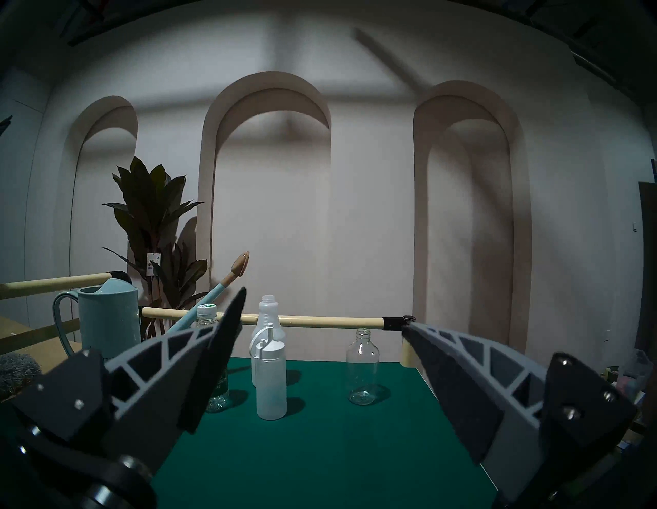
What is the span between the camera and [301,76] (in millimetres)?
1456

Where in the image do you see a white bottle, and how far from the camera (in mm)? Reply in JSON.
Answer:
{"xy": [272, 384], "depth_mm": 392}

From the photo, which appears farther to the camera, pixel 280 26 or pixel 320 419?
pixel 280 26

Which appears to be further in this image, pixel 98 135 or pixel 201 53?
pixel 98 135

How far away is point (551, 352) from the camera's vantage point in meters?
1.407

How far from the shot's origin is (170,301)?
4.435ft

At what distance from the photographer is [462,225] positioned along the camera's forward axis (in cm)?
163.1

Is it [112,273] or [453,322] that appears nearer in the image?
[112,273]

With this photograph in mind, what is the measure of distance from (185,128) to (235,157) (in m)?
0.361

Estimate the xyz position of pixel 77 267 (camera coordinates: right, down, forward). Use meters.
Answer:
(-1.951, 0.105, 1.645)

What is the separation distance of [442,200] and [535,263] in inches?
28.66

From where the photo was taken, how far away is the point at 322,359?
1.520 meters

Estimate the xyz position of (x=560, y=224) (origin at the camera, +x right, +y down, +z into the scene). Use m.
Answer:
(1.572, -0.202, 1.423)

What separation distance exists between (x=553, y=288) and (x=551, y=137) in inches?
41.26

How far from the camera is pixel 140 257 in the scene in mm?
1254

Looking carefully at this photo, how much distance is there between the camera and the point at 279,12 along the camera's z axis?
1.460 meters

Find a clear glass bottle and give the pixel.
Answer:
[363, 369]

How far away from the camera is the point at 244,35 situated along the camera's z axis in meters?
1.459

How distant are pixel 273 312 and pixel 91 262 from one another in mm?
2028
